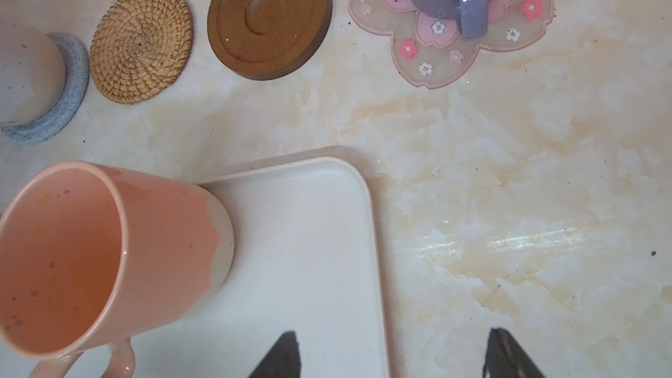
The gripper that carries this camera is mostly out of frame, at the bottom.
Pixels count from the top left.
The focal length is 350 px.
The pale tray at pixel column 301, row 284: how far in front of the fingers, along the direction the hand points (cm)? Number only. 11.7
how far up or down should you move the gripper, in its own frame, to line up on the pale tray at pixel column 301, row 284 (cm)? down by 9.6
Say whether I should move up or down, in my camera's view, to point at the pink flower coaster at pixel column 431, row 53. up
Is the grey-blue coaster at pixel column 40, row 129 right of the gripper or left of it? left
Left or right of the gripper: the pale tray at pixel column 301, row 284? left
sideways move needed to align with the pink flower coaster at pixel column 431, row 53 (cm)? right by 2.9
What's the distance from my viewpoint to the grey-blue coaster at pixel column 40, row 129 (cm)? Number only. 32.5
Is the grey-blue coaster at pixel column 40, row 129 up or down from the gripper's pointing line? down
